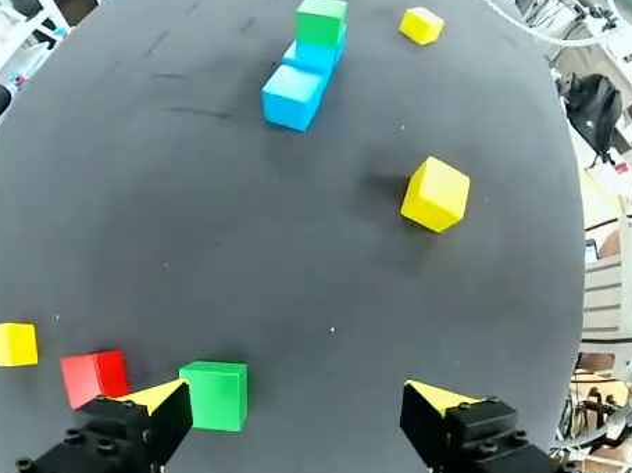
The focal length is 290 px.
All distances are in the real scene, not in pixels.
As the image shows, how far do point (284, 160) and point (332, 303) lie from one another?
0.310 ft

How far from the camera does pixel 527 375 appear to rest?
0.161 m

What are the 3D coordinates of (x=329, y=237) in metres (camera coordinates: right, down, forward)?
(0.008, 0.001, 0.172)

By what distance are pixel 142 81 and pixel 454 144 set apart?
0.264 m

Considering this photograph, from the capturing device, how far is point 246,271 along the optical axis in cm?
16.1

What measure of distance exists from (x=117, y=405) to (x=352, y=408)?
0.127 meters

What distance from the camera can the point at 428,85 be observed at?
222 millimetres

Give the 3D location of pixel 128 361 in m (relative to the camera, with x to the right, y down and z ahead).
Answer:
(-0.113, 0.072, 0.138)

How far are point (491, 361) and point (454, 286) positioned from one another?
0.200 ft

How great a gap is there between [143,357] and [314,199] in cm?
14.2

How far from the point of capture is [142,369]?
137mm

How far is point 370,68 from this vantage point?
0.717 ft

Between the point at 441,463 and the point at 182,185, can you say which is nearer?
the point at 441,463

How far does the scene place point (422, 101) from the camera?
0.214 m

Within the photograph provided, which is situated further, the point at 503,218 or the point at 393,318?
the point at 503,218

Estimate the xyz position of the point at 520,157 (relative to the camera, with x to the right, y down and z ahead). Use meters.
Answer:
(0.187, -0.080, 0.215)

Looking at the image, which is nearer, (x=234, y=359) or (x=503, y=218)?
(x=234, y=359)

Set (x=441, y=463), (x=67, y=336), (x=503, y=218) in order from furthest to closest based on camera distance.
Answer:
(x=503, y=218) → (x=67, y=336) → (x=441, y=463)

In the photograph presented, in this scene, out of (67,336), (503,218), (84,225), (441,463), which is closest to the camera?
(441,463)

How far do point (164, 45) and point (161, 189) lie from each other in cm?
17.2

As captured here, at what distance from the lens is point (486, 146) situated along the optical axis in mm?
210

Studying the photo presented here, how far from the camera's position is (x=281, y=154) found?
185 millimetres

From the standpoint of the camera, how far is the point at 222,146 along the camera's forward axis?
0.599ft
